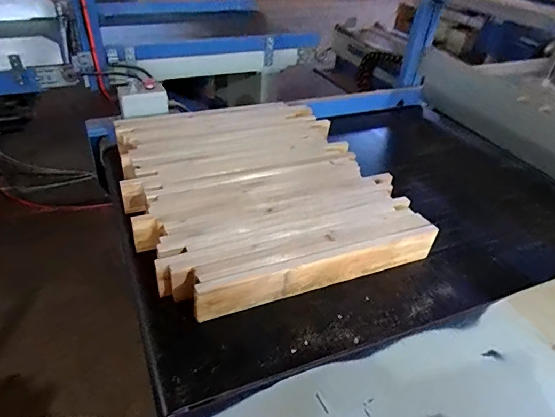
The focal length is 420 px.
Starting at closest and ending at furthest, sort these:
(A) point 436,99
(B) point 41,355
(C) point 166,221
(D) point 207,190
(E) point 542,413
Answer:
(E) point 542,413 < (C) point 166,221 < (D) point 207,190 < (A) point 436,99 < (B) point 41,355

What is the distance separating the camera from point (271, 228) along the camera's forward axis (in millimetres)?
801

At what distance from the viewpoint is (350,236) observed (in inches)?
31.76

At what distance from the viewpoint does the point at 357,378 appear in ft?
2.086

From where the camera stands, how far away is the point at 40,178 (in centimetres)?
232.2

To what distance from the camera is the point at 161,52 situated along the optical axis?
176.2cm

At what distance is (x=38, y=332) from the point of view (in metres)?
1.696

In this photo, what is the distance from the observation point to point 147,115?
114.3 cm

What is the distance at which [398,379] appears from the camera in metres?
0.644

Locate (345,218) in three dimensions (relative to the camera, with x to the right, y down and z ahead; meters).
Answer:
(0.136, 0.021, 0.848)

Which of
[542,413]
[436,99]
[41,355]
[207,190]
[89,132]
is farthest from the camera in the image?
[41,355]

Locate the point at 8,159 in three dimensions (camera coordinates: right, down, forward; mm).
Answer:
(-1450, -263, 2171)

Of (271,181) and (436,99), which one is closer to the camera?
(271,181)

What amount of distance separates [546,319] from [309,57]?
170.2 centimetres

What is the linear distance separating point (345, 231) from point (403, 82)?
90.3 centimetres

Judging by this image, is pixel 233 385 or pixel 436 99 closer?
pixel 233 385

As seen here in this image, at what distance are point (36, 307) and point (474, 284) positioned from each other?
1.713 m

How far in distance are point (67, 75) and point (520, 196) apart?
1.623m

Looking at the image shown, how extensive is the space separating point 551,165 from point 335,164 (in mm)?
689

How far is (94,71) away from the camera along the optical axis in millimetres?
1664

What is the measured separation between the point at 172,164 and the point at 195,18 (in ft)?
5.892

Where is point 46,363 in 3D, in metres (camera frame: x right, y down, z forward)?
(-0.922, 0.615, 1.615)
